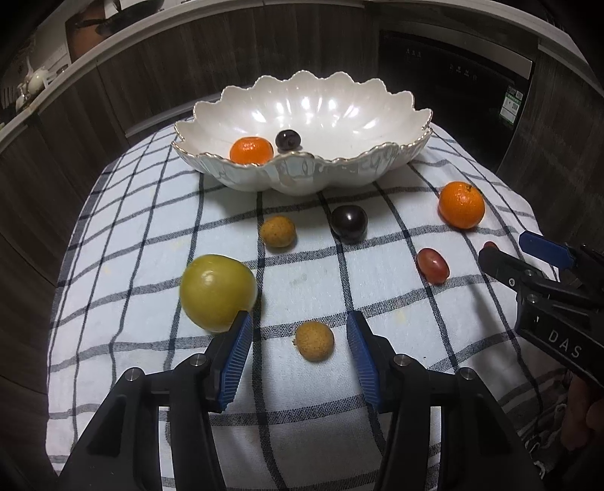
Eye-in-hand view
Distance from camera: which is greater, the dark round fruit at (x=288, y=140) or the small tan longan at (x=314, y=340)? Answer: The dark round fruit.
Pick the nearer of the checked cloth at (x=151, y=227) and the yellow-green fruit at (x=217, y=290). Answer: The yellow-green fruit.
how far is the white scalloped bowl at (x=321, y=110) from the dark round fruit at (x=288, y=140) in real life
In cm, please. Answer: 12.3 cm.
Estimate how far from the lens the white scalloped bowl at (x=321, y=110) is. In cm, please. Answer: 29.6 cm.
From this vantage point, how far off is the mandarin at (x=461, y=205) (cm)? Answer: 15.8 cm.
